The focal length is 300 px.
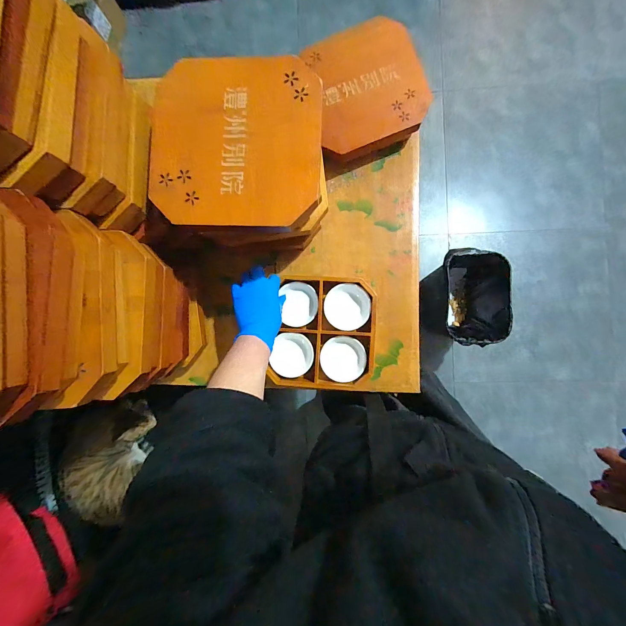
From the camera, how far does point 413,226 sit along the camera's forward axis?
612 millimetres

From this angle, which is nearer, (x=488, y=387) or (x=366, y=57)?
(x=366, y=57)

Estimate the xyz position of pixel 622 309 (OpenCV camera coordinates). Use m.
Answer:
(1.244, -0.013, 1.214)

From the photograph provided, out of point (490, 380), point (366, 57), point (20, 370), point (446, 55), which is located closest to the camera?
point (20, 370)

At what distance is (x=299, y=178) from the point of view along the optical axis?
38.8 cm

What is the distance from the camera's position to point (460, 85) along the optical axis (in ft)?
4.481

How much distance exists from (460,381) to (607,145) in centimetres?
118.4

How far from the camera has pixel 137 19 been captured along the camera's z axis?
1419 millimetres

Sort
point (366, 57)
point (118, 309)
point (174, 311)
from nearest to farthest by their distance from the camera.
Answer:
point (118, 309)
point (174, 311)
point (366, 57)

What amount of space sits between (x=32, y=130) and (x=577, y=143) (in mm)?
1780

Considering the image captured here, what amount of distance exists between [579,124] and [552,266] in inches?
24.81

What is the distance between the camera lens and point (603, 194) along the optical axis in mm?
1278

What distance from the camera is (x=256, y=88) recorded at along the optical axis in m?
0.398

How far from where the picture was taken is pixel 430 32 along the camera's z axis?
1.384 metres

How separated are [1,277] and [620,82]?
2183 millimetres

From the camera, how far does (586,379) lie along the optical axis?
4.064 ft

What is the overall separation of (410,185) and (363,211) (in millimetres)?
109

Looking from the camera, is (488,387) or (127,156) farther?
(488,387)

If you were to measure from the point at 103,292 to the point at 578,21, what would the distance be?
2093 millimetres

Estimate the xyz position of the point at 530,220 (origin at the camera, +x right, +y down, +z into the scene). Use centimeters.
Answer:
(93.1, -39.4, 129.2)

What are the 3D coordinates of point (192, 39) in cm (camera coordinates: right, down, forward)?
(-58.3, -131.9, 145.8)

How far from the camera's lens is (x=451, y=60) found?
1371mm
